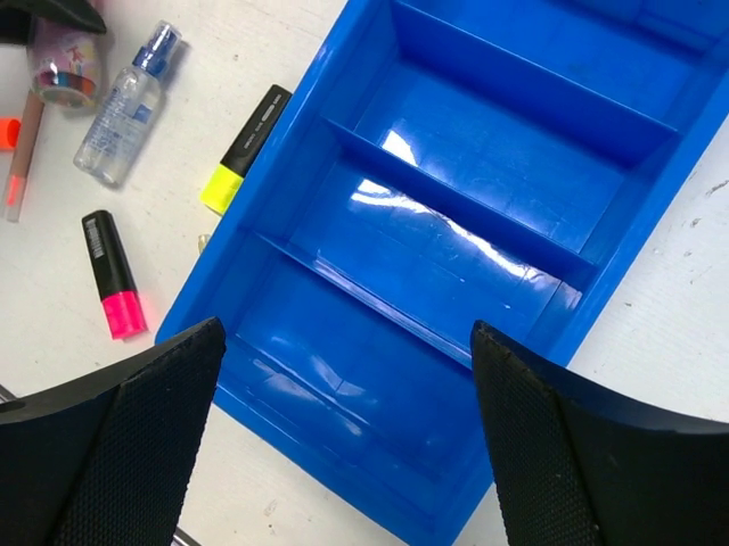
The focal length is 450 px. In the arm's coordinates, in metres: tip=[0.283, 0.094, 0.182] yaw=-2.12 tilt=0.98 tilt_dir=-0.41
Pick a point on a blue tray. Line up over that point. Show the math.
Blue tray: at (472, 159)
Going straight down, the gripper lands at: (393, 323)
Offset right in the picture ≈ 0.047 m
Offset up in the picture ≈ 0.113 m
Picture right, in the arm's axes = (cos(yaw), sin(yaw)) = (cos(-2.12), sin(-2.12)) = (-0.522, -0.853)
Picture up, in the arm's axes = (-sin(yaw), cos(yaw)) = (0.853, -0.522)
Move = offset right * picture right + offset up * picture up = 0.047 * (-0.522, -0.853) + 0.113 * (0.853, -0.522) = (0.072, -0.099) m
New position = tip + move = (0.283, 0.094) + (0.072, -0.099) = (0.355, -0.005) m
Length of the move = sqrt(0.072^2 + (-0.099)^2) = 0.122 m
Lined up to begin with (within 0.02 m)? 0.122 >= 0.02, so no
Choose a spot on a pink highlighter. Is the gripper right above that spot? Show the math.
Pink highlighter: at (112, 273)
Going straight down, the gripper lands at: (393, 323)
Offset right in the picture ≈ -0.231 m
Offset up in the picture ≈ 0.035 m
Picture right, in the arm's axes = (cos(yaw), sin(yaw)) = (cos(-2.12), sin(-2.12)) = (-0.522, -0.853)
Picture up, in the arm's axes = (-sin(yaw), cos(yaw)) = (0.853, -0.522)
Move = offset right * picture right + offset up * picture up = -0.231 * (-0.522, -0.853) + 0.035 * (0.853, -0.522) = (0.150, 0.179) m
New position = tip + move = (0.283, 0.094) + (0.150, 0.179) = (0.433, 0.273) m
Length of the move = sqrt(0.150^2 + 0.179^2) = 0.234 m
Lined up (within 0.02 m)? 0.234 >= 0.02, so no
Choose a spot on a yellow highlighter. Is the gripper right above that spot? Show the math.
Yellow highlighter: at (226, 181)
Going straight down, the gripper lands at: (393, 323)
Offset right in the picture ≈ -0.134 m
Offset up in the picture ≈ 0.104 m
Picture right, in the arm's axes = (cos(yaw), sin(yaw)) = (cos(-2.12), sin(-2.12)) = (-0.522, -0.853)
Picture up, in the arm's axes = (-sin(yaw), cos(yaw)) = (0.853, -0.522)
Move = offset right * picture right + offset up * picture up = -0.134 * (-0.522, -0.853) + 0.104 * (0.853, -0.522) = (0.159, 0.060) m
New position = tip + move = (0.283, 0.094) + (0.159, 0.060) = (0.442, 0.154) m
Length of the move = sqrt(0.159^2 + 0.060^2) = 0.170 m
Lined up (within 0.02 m)? 0.170 >= 0.02, so no
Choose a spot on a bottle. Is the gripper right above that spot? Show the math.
Bottle: at (112, 142)
Going straight down, the gripper lands at: (393, 323)
Offset right in the picture ≈ -0.227 m
Offset up in the picture ≈ 0.137 m
Picture right, in the arm's axes = (cos(yaw), sin(yaw)) = (cos(-2.12), sin(-2.12)) = (-0.522, -0.853)
Picture up, in the arm's axes = (-sin(yaw), cos(yaw)) = (0.853, -0.522)
Move = offset right * picture right + offset up * picture up = -0.227 * (-0.522, -0.853) + 0.137 * (0.853, -0.522) = (0.235, 0.122) m
New position = tip + move = (0.283, 0.094) + (0.235, 0.122) = (0.518, 0.216) m
Length of the move = sqrt(0.235^2 + 0.122^2) = 0.265 m
Lined up (within 0.02 m)? 0.265 >= 0.02, so no
